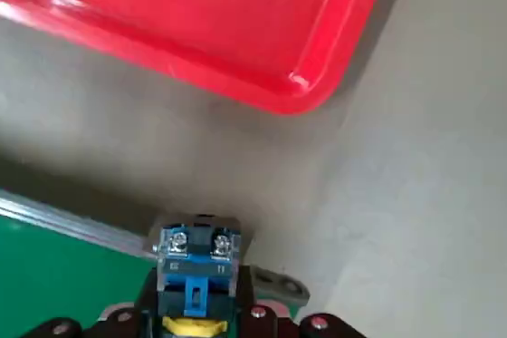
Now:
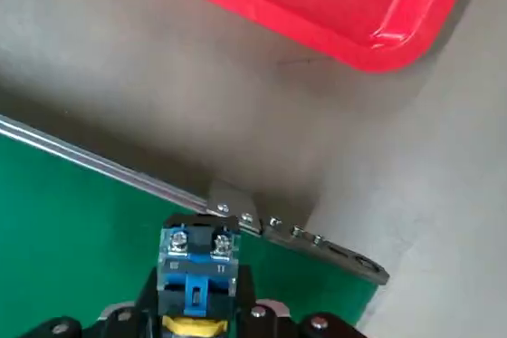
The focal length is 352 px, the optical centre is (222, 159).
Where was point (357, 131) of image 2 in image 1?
[287, 162]
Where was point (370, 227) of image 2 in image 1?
[307, 246]
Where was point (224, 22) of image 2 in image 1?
[158, 72]
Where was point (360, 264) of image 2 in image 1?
[285, 288]
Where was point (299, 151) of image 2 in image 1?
[236, 183]
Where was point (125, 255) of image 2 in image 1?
[75, 295]
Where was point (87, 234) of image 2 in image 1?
[40, 279]
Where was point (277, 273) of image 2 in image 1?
hidden
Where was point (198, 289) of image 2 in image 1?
moved
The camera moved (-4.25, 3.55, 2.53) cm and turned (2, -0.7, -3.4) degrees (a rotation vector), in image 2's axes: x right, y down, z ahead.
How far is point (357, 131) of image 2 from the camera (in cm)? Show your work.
In image 1: (287, 162)
Lens distortion: small
With the camera's turn undone = (287, 162) rotated by (-2, 0.7, 3.4) degrees = (291, 178)
Shift in x = 291 - 357 = -66 px
Pixels from centre = 291 - 222 = 69 px
Depth = (focal length × move right - pixels from centre × move ahead) / shift = (352 × (-4.25) - 69 × 2.53) / (-66) = (-1496 - 174.57) / (-66) = -1670.57 / (-66) = 25.3 cm
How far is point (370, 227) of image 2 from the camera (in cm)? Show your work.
In image 1: (307, 246)
Lens distortion: small
With the camera's turn undone = (307, 246) rotated by (-2, 0.7, 3.4) degrees = (307, 265)
Shift in x = 307 - 370 = -63 px
Pixels from centre = 307 - 222 = 85 px
Depth = (focal length × move right - pixels from centre × move ahead) / shift = (352 × (-4.25) - 85 × 2.53) / (-63) = (-1496 - 215.05) / (-63) = -1711.05 / (-63) = 27.2 cm
